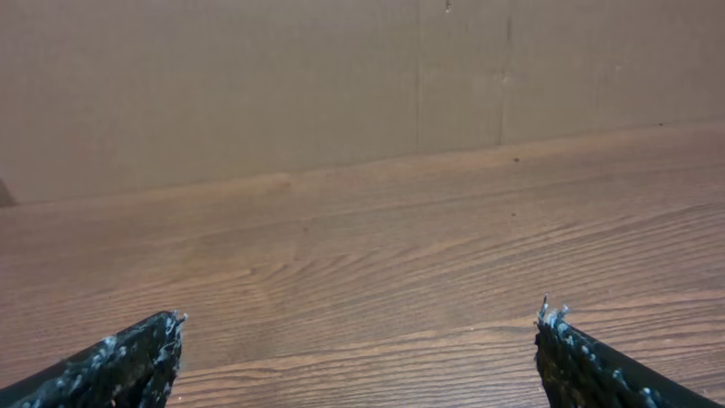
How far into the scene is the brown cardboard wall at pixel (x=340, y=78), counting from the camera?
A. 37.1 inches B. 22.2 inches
B
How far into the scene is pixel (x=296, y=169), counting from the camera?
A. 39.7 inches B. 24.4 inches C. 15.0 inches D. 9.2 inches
B
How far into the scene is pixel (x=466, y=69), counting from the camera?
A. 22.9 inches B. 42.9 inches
A
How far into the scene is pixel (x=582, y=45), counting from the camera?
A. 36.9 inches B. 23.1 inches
B
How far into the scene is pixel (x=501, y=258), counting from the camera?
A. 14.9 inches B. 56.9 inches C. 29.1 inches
A
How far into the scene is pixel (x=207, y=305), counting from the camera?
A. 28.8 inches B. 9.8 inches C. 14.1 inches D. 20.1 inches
C
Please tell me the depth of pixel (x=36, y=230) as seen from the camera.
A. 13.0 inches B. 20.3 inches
B
